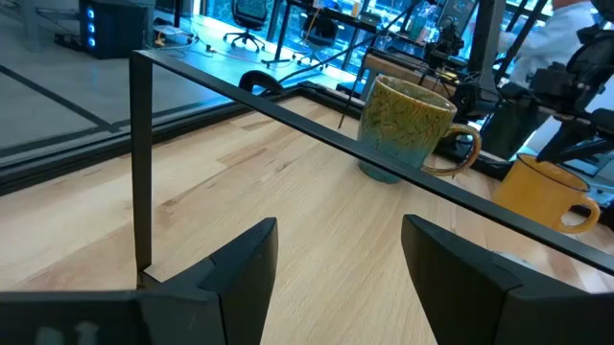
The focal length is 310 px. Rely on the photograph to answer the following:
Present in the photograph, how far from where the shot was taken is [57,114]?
2.069 meters

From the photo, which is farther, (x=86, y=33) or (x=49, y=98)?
(x=86, y=33)

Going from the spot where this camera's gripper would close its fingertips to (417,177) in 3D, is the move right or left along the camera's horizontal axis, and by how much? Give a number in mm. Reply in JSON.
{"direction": "right", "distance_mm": 27}

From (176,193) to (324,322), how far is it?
0.663 ft

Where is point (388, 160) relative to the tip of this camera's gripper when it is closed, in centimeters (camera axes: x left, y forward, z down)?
(-1.8, 0.2, -2.5)

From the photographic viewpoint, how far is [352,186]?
45.5 cm

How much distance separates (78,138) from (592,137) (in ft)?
7.785

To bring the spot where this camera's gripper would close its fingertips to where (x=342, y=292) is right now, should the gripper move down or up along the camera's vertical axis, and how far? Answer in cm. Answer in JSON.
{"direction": "down", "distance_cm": 8.7}

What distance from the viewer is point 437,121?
348 millimetres

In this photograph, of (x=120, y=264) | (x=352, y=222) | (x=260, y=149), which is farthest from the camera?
(x=260, y=149)

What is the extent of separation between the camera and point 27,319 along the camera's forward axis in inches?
1.40

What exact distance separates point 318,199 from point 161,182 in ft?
0.609

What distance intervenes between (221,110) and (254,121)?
64mm

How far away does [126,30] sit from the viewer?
3214 millimetres

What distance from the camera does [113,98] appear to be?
2.515 m

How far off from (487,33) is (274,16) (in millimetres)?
5135

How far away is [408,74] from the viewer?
1.992 m

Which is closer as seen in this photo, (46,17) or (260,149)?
(260,149)

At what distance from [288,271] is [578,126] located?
19.50 inches

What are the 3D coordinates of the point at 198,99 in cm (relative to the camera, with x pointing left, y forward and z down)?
(108.8, 301.0, -74.8)

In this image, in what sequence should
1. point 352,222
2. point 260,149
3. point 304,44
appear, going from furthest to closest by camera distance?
point 304,44
point 260,149
point 352,222

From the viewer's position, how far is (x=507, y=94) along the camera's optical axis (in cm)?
57.3

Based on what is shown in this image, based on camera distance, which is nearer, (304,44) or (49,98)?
(49,98)

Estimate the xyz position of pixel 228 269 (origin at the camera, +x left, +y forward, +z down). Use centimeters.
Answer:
(1.8, 6.7, 2.0)

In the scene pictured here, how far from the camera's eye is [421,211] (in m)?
0.452

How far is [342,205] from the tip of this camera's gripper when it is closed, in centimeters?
29.6

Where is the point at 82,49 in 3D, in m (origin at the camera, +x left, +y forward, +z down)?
(2.343, 3.168, -1.309)
